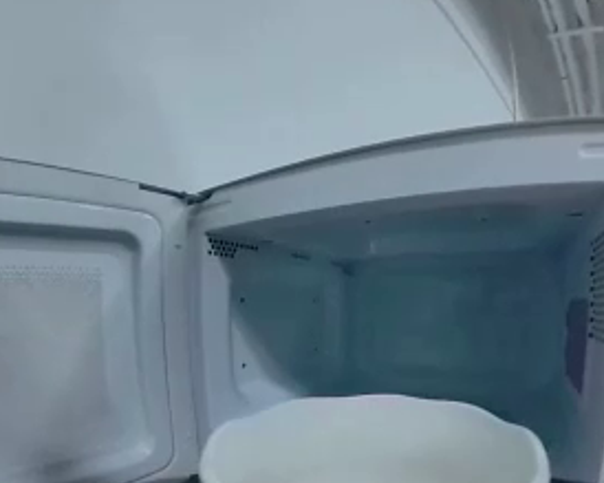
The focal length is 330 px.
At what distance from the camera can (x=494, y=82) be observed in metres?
1.780

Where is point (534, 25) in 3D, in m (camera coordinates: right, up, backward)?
(1.766, 1.907, -2.214)

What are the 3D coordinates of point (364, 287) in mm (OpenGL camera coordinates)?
(90, -65, -472)

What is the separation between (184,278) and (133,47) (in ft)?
1.319

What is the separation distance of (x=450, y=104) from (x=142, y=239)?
1.340 meters

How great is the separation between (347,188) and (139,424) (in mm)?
227

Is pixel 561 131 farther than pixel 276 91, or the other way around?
pixel 276 91

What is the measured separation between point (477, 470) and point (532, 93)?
3.441 meters

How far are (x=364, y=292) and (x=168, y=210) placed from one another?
298mm

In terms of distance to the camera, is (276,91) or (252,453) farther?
(276,91)

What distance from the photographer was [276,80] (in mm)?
647

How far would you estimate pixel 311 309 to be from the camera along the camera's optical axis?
16.65 inches

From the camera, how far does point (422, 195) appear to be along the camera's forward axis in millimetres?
177

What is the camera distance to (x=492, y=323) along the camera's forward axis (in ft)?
1.176

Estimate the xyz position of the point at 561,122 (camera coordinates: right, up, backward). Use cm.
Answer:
(12.4, 6.7, -13.7)

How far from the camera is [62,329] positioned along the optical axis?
0.670 feet

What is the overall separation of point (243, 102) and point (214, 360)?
0.463 m

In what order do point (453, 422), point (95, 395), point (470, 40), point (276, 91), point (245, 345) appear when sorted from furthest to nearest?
1. point (470, 40)
2. point (276, 91)
3. point (245, 345)
4. point (95, 395)
5. point (453, 422)

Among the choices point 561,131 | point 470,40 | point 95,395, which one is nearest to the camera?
point 561,131

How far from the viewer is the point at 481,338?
36.4cm

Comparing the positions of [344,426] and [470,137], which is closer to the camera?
[344,426]

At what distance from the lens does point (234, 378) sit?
0.977 ft

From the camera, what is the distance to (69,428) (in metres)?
0.188
